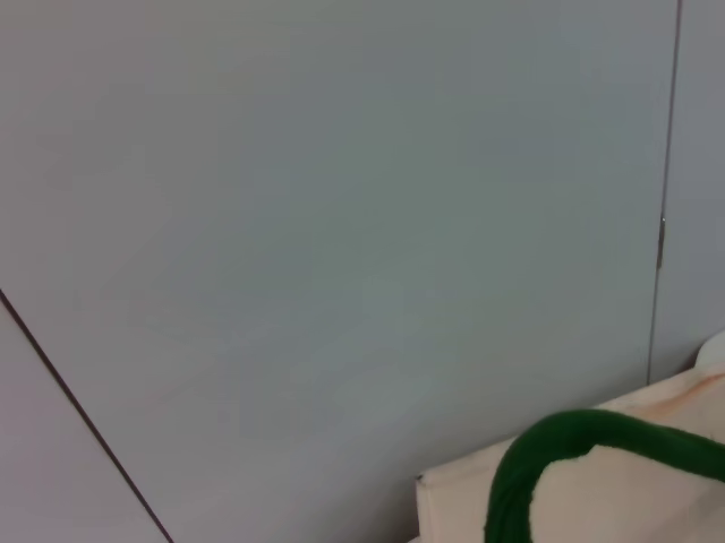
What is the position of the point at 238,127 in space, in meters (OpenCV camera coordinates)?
(-0.055, -0.070, 0.327)

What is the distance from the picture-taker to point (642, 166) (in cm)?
45.5

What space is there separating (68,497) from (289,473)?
5.35 inches

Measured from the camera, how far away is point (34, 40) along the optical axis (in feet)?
0.904

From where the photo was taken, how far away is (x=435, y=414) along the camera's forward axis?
19.44 inches

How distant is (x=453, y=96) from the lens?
36.8 cm

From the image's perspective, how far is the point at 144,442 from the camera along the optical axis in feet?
1.298

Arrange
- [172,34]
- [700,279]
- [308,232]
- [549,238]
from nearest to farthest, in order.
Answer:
[172,34] → [308,232] → [549,238] → [700,279]

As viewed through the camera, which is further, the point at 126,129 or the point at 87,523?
the point at 87,523

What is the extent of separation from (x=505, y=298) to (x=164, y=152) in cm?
24.9

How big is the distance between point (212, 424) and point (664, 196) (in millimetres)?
337

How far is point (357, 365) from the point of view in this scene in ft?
1.434

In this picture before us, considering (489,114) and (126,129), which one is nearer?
(126,129)

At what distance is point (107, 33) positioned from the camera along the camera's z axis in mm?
285

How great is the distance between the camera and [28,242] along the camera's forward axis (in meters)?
0.314

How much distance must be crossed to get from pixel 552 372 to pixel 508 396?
0.040 metres

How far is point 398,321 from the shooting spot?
43.3cm

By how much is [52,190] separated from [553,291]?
0.326m

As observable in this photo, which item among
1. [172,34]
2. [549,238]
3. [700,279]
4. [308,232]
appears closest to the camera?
[172,34]

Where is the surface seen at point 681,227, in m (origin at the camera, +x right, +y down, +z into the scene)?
(0.236, -0.034, 0.504)

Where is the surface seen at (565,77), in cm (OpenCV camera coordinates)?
(11.9, -11.2, 39.3)

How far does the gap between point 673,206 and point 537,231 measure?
0.116 meters

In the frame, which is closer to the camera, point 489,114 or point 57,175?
point 57,175
